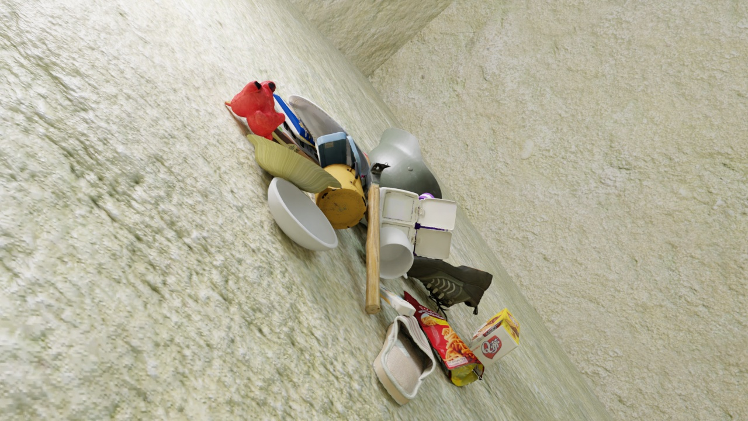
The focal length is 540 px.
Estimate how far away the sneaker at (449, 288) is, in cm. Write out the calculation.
Edges: (407, 273), (484, 292)
Real size parallel to the image plane ≈ 18.9 cm
Apparent size = √((484 - 407)² + (292 - 273)²) = 79 px
Distance = focal length · real size / apparent size = 540 · 18.9 / 79 = 129.2 cm
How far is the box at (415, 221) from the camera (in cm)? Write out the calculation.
Edges: (380, 211), (454, 226)
Real size parallel to the image plane ≈ 16.5 cm
Apparent size = √((454 - 380)² + (226 - 211)²) = 76 px
Distance = focal length · real size / apparent size = 540 · 16.5 / 76 = 117.2 cm
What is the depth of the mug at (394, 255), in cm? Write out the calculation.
Edges: (392, 226), (392, 279)
Real size parallel to the image plane ≈ 10.7 cm
Apparent size = 279 - 226 = 53 px
Distance = focal length · real size / apparent size = 540 · 10.7 / 53 = 109.0 cm
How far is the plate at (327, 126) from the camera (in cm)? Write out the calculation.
Edges: (288, 97), (367, 170)
Real size parallel to the image plane ≈ 24.0 cm
Apparent size = √((367 - 288)² + (170 - 97)²) = 108 px
Distance = focal length · real size / apparent size = 540 · 24.0 / 108 = 120.0 cm
